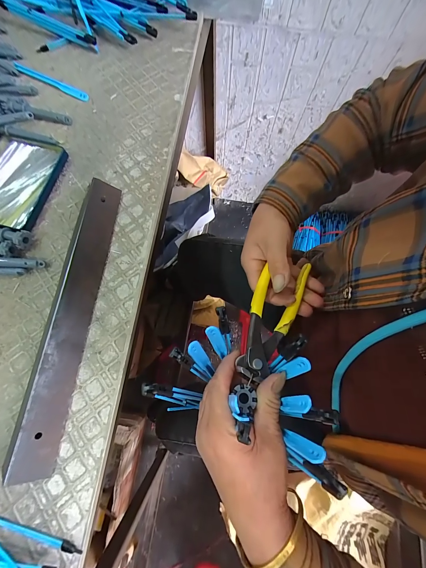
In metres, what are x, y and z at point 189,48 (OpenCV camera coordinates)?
(-0.038, -0.380, 0.378)

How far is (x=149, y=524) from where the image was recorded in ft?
2.380

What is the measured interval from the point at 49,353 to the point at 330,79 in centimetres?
84.7

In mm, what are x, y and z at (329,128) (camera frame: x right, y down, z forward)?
(139, -185, 279)

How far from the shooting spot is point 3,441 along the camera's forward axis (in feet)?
0.765

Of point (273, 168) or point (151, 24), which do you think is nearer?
point (151, 24)

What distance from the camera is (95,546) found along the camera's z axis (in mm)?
649

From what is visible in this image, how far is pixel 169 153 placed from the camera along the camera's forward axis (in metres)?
0.327

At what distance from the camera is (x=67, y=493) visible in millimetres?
220

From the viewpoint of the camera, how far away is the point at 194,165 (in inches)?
33.62

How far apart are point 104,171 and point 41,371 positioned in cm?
25.5

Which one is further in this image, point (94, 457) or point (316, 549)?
point (94, 457)

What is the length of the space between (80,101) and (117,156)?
11.9 cm

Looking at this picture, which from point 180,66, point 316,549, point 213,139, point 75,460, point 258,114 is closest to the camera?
point 316,549

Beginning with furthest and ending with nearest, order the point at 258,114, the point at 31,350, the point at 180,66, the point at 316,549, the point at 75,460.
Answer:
the point at 258,114 → the point at 180,66 → the point at 31,350 → the point at 75,460 → the point at 316,549

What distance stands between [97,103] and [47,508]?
1.629ft

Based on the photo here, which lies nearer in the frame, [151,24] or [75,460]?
[75,460]

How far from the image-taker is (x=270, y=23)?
0.519m

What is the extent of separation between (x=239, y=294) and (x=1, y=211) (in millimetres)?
381

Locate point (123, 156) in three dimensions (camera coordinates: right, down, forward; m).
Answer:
(-0.124, -0.176, 0.324)

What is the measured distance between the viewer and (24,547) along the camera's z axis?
0.210 metres

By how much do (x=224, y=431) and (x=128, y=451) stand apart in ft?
2.363

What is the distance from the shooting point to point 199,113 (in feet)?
2.487
